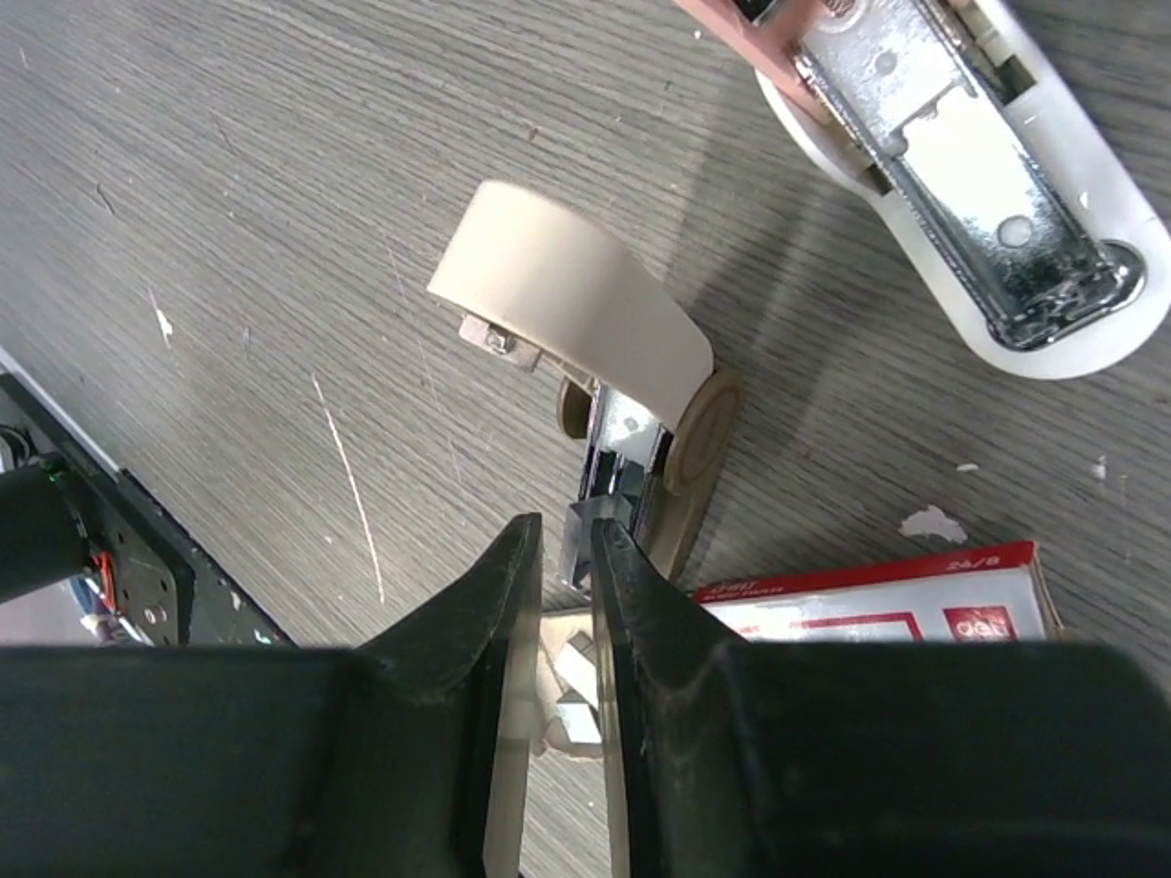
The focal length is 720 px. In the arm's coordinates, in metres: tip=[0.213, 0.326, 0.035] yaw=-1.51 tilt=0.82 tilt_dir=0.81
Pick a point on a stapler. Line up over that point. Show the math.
Stapler: pixel (928, 105)
Going straight down, the gripper lands at: (565, 533)
Offset right in the picture: about 0.059 m
Offset up in the picture: about 0.078 m
Picture right, in the arm's axes = (cos(yaw), sin(yaw)) = (cos(-1.51), sin(-1.51)) = (0.061, -0.998)
Picture up, in the arm's axes = (-sin(yaw), cos(yaw)) = (0.998, 0.061)
Move = offset right * picture right + offset up * picture up = 0.059 * (0.061, -0.998) + 0.078 * (0.998, 0.061) = (0.081, -0.054) m
Target = tip + move = (0.213, 0.326) + (0.081, -0.054) = (0.294, 0.272) m
Distance to move = sqrt(0.081^2 + (-0.054)^2) = 0.097 m
Already lined up (within 0.02 m)? 0.097 >= 0.02, so no
